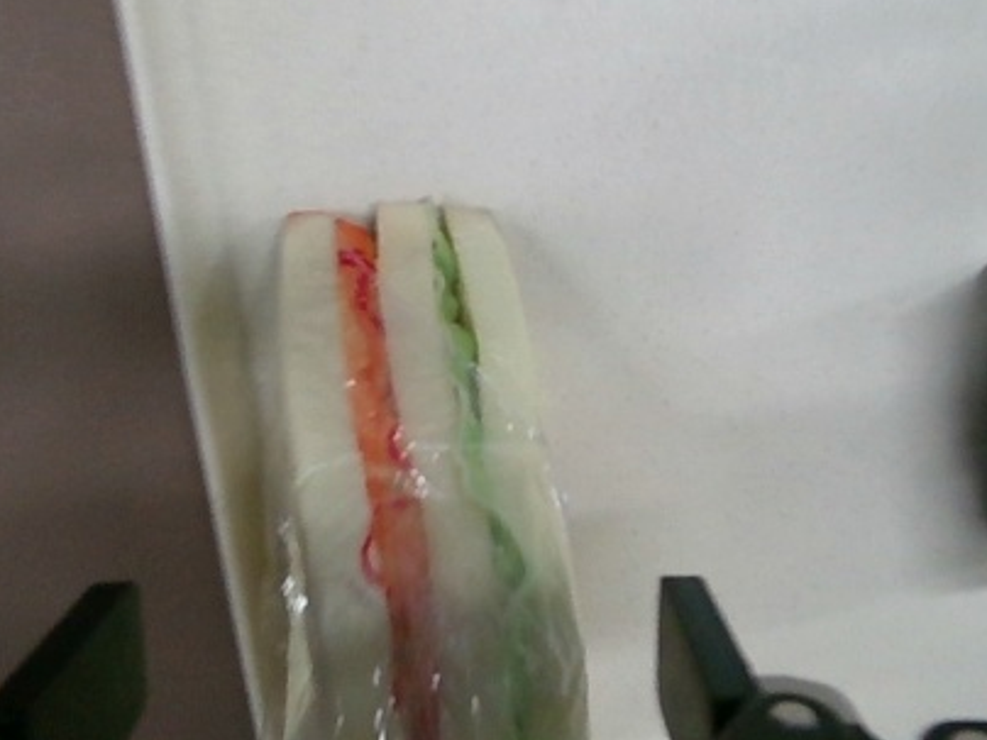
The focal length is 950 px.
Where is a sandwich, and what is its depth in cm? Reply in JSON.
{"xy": [438, 687], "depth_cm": 15.0}
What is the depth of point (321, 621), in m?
0.156
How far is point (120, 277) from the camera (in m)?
0.217
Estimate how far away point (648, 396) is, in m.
0.227
